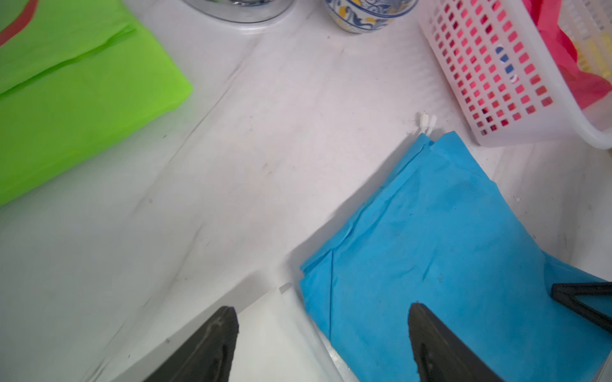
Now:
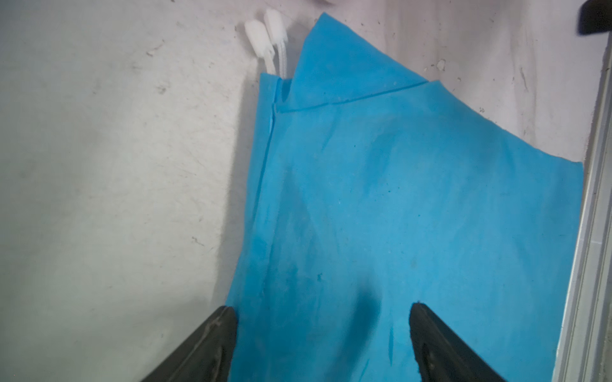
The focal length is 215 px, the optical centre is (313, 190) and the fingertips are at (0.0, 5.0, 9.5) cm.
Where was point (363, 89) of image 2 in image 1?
[461, 165]
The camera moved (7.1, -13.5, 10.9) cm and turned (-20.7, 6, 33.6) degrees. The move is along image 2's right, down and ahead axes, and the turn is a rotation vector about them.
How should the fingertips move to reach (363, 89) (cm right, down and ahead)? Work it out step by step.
Match in image 1: (461, 165)
Lens distortion: small, but non-square pixels can throw off triangulation
Depth by eye ≈ 11.4 cm
Right of the camera ≈ 2.7 cm
Down from the camera ≈ -5.0 cm
Offset = (right, down, depth) - fingertips = (2.7, -5.0, 11.4) - (0.0, 5.0, 9.5) = (2.7, -10.0, 1.9) cm
Between the fingers? no
